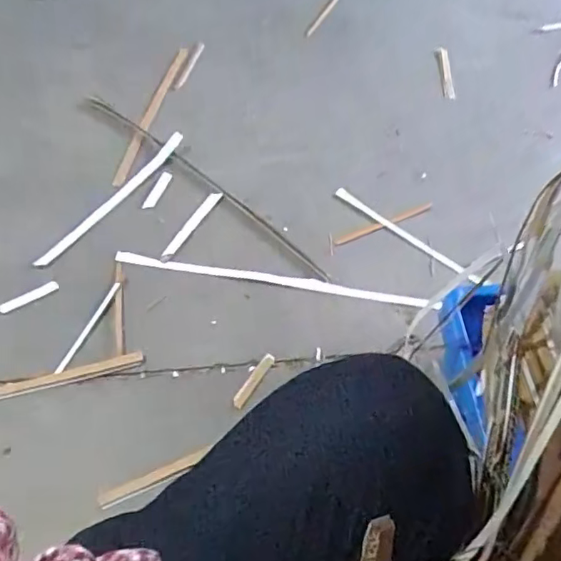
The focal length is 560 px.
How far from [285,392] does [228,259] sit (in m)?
0.490

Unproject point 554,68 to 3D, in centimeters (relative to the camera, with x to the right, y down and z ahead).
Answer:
(50.3, -39.0, 103.4)

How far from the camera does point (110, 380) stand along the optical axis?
75.0 cm

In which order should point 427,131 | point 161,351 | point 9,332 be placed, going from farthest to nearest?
1. point 427,131
2. point 9,332
3. point 161,351

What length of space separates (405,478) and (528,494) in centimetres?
9.9

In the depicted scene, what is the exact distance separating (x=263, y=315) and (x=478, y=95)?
0.579m

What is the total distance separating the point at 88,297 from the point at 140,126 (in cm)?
28.6

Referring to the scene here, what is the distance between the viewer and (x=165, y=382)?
2.468 feet

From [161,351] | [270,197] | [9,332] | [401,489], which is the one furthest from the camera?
[270,197]

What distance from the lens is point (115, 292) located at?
80.5 centimetres

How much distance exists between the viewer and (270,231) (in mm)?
843

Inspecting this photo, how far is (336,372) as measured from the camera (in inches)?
13.95

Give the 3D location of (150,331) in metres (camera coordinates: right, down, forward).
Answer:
(-0.184, 0.072, 0.795)

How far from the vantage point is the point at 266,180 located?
1.089 metres

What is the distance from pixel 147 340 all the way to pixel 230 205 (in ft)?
0.785

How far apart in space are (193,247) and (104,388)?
0.774 ft

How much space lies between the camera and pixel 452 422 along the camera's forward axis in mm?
371

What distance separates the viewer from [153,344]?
31.12 inches

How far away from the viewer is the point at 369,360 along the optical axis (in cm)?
35.7

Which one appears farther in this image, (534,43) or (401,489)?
(534,43)

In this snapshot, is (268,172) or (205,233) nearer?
(205,233)

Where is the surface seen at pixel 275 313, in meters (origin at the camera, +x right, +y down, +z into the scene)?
(-0.008, 0.048, 0.805)
